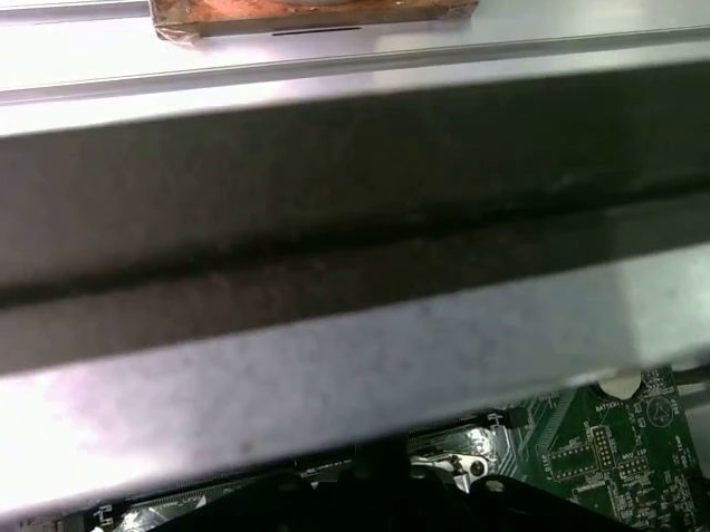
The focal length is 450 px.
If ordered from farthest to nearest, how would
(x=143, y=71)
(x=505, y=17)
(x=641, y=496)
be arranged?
(x=505, y=17) → (x=143, y=71) → (x=641, y=496)

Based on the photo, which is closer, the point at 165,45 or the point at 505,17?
the point at 165,45

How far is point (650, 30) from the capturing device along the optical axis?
243mm

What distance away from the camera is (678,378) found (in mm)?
205

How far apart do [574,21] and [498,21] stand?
0.142ft

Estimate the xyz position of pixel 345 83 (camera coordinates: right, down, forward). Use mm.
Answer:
(-5, -89, 215)

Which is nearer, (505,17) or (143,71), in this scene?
(143,71)

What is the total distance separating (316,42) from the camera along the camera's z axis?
215mm

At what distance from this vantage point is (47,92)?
190 millimetres

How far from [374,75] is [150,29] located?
0.348 feet

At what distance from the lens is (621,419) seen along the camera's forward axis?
0.597 feet

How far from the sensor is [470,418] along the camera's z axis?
17.1cm

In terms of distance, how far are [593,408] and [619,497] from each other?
0.118ft

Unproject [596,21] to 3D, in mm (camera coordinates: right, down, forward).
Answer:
(131, -132, 239)

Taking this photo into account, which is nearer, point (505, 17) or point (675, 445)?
point (675, 445)

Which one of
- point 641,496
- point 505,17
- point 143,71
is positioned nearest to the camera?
point 641,496

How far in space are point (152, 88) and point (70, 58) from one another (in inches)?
1.43

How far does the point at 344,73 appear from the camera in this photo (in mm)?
216

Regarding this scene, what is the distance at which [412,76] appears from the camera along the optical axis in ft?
0.721

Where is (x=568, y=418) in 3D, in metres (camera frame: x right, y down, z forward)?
(0.087, 0.062, 0.179)

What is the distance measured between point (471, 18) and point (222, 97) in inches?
5.27

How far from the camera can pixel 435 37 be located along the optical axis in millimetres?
224

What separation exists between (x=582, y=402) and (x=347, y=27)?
0.203 metres
